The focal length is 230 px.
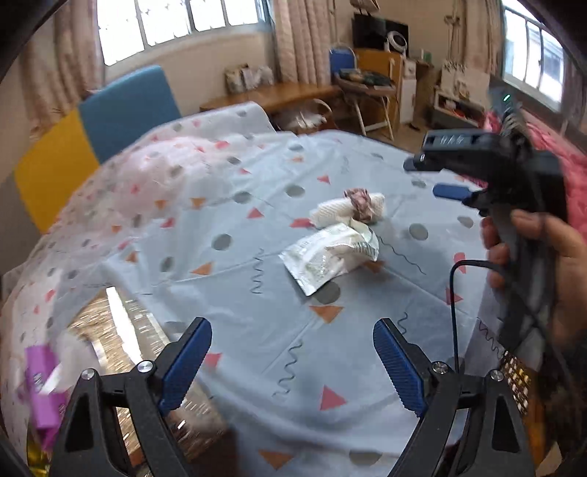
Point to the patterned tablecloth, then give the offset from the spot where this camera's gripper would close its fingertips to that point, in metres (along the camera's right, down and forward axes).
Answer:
(256, 312), offset (-0.039, 0.029, 0.120)

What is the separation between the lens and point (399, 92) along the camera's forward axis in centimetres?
133.1

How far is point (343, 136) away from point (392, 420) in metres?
0.58

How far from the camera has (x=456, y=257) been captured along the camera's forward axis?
257mm

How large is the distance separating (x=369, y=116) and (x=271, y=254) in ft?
6.07

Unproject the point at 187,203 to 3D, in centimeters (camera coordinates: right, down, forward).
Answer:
(-17.9, -9.1, 35.1)

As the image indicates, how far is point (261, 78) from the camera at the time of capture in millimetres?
1006

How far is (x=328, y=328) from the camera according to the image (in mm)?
229

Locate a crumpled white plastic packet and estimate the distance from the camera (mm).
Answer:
[326,257], 245 mm

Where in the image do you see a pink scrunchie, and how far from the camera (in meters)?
(361,205), 0.284 meters

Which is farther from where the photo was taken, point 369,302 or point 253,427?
point 369,302

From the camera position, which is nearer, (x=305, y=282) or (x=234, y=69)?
(x=305, y=282)

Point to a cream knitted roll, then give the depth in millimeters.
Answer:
(330,212), 298 millimeters

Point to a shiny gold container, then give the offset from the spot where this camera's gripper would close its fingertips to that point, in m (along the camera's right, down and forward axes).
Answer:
(120, 330), offset (-0.143, 0.027, 0.011)

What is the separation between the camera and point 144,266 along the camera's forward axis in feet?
1.01

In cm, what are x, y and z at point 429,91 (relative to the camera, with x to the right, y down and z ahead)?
(150.8, -180.3, 163.0)

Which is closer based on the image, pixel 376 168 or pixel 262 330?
pixel 262 330

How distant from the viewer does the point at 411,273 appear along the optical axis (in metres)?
0.25

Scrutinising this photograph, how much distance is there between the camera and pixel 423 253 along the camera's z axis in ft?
0.88

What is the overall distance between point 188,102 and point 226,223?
1.04m

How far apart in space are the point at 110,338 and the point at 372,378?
240 mm

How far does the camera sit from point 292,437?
157 mm
